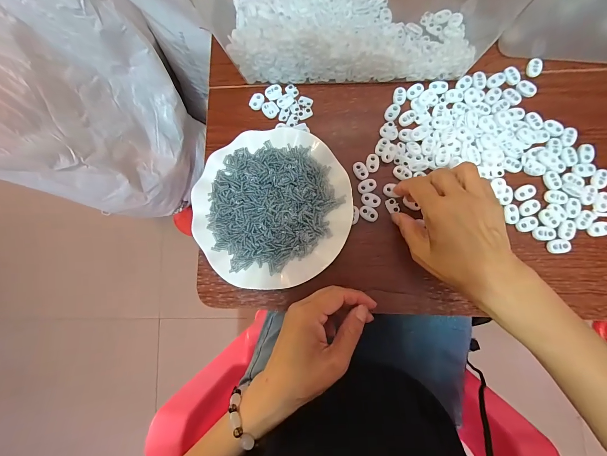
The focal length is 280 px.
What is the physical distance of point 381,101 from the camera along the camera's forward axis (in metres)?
0.360

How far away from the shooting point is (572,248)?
30.8cm

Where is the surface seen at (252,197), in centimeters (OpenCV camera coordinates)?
(-6.2, -3.6, 33.3)

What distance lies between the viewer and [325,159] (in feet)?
1.075

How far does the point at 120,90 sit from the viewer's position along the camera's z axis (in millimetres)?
577

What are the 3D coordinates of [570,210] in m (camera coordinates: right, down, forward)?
(0.294, -0.019, 0.306)

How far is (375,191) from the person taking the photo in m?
0.333

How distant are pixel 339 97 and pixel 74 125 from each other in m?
0.463

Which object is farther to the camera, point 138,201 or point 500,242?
point 138,201

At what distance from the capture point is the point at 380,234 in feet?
1.084

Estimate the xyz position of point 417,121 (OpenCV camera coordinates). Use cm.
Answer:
(13.8, -12.9, 33.6)

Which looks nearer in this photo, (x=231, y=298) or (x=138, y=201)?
(x=231, y=298)

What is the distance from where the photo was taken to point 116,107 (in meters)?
0.570

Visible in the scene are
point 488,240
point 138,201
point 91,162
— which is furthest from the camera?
point 138,201

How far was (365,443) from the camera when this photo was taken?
34.8 cm

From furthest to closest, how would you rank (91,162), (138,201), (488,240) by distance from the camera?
(138,201), (91,162), (488,240)

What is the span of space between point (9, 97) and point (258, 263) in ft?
1.416

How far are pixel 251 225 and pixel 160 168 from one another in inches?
16.78

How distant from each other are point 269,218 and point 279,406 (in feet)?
0.626

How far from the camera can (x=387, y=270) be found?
0.329m

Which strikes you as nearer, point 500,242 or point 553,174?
point 500,242

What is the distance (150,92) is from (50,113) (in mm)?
211

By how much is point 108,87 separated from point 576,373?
0.805 m
